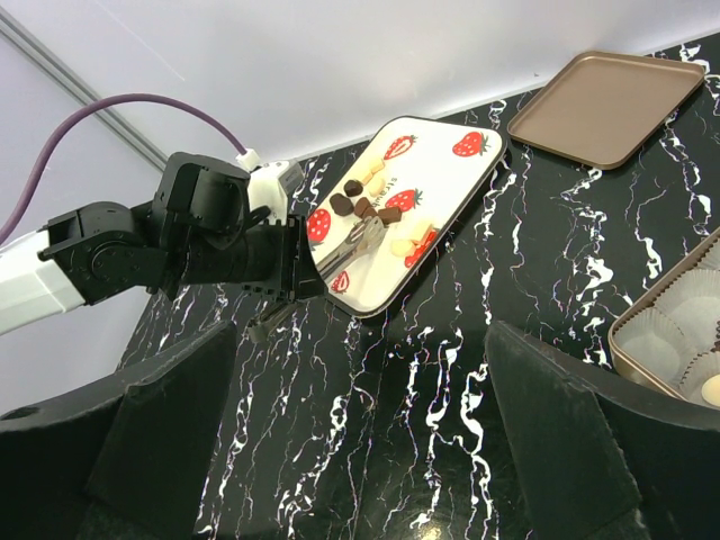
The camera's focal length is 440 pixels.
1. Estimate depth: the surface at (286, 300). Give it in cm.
48.8 cm or so.
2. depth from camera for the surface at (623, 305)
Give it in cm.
45.4 cm.
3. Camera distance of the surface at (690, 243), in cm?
Roughly 45.5 cm from the viewpoint.
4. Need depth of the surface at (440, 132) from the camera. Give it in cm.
I'd estimate 74.2 cm.
